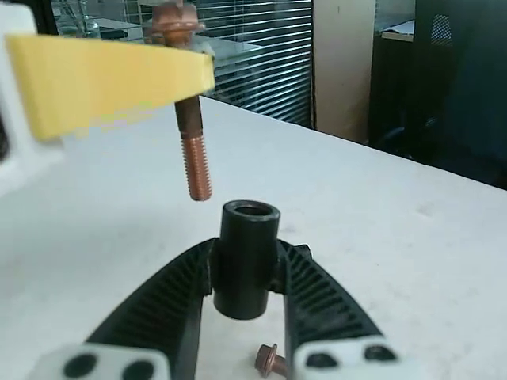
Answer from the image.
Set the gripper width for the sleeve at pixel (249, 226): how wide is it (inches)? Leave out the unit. 0.9
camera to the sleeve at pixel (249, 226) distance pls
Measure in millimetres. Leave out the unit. 117
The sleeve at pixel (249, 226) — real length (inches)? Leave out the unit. 1.6
